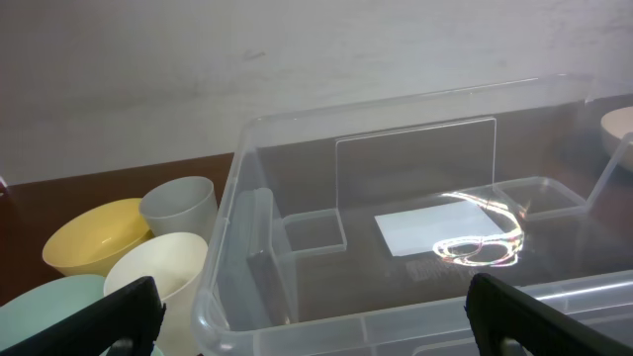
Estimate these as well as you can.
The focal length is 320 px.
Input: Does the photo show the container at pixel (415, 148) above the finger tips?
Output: Yes.
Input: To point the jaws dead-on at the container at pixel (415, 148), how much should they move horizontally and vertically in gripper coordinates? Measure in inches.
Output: It's 4.5 in right and 2.4 in down.
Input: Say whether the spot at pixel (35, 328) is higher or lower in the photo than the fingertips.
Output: The spot at pixel (35, 328) is lower in the photo.
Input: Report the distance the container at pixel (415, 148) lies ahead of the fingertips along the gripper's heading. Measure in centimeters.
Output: 28.0 cm forward.
